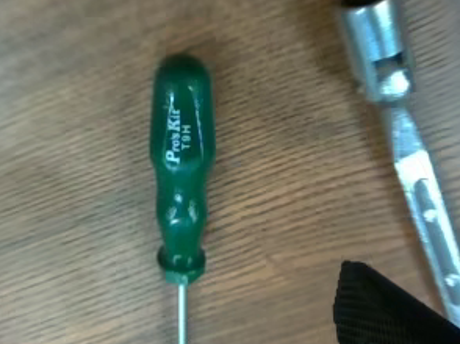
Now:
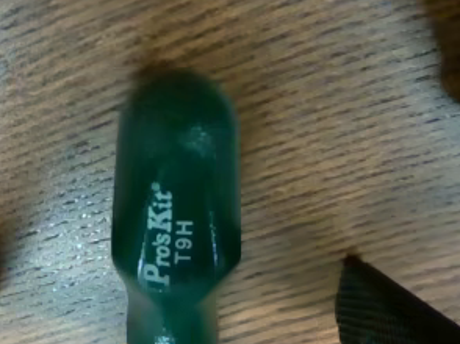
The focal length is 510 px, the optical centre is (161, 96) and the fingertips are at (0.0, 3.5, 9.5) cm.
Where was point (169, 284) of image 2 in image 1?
[179, 162]
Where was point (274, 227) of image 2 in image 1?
[239, 150]
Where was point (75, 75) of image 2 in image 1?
[128, 61]
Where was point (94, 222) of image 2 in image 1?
[137, 148]
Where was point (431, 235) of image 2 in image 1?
[329, 154]
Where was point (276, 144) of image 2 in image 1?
[236, 98]
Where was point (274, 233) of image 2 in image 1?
[239, 154]
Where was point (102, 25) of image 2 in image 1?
[142, 35]
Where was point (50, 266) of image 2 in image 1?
[110, 178]
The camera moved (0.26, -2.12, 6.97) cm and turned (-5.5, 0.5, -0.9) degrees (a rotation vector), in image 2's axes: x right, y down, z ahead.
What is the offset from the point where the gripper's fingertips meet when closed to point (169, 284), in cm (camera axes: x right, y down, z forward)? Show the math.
Match in image 1: (179, 162)
Lens distortion: small
Without the rotation = (179, 162) rotated by (5.5, -0.5, 0.9) degrees = (174, 113)
Disparity in y = 113 - 284 = -171 px
Pixels from centre = 113 - 96 = 17 px
Depth = (focal length × move down - pixels from centre × move ahead) / disparity = (510 × (-2.12) - 17 × 6.97) / (-171) = (-1081.2 - 118.49) / (-171) = -1199.69 / (-171) = 7.0 cm
Right of the camera = (x - centre x) × depth / focal length = (169 - 161) × 7.0 / 510 = 0.1 cm
Down from the camera = (y - centre y) × depth / focal length = (284 - 96) × 7.0 / 510 = 2.6 cm
From the fingertips = (right, down, depth) - fingertips = (0.1, 2.6, 7.0) - (0.0, 3.5, 9.5) = (0.1, -0.9, -2.5) cm
Is that point where the fingertips would close? no
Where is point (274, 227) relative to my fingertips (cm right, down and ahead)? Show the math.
Match in image 1: (239, 150)
Lens distortion: small
Without the rotation = (239, 150) rotated by (5.5, -0.5, 0.9) degrees = (234, 102)
Disparity in y = 102 - 227 = -125 px
Pixels from centre = 102 - 96 = 6 px
Depth = (focal length × move down - pixels from centre × move ahead) / disparity = (510 × (-2.12) - 6 × 6.97) / (-125) = (-1081.2 - 41.82) / (-125) = -1123.02 / (-125) = 9.0 cm
Right of the camera = (x - centre x) × depth / focal length = (274 - 161) × 9.0 / 510 = 2.0 cm
Down from the camera = (y - centre y) × depth / focal length = (227 - 96) × 9.0 / 510 = 2.3 cm
From the fingertips = (right, down, depth) - fingertips = (2.0, 2.3, 9.0) - (0.0, 3.5, 9.5) = (2.0, -1.2, -0.5) cm
Is that point where the fingertips would close? maybe
